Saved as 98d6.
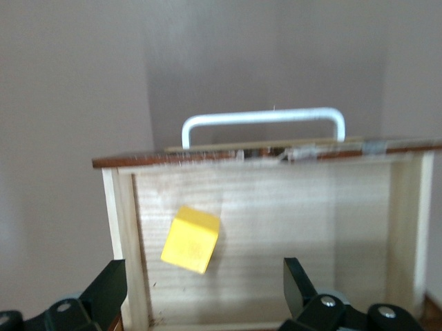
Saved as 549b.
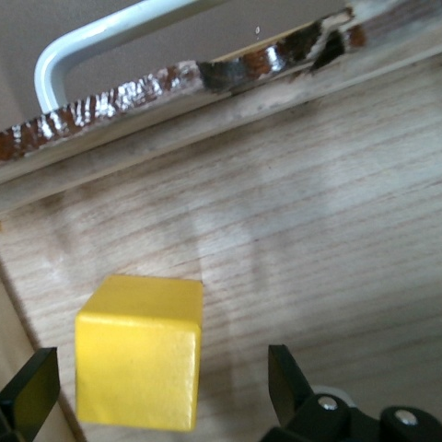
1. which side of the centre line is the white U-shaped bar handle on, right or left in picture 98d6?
right
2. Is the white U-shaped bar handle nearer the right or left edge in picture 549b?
left
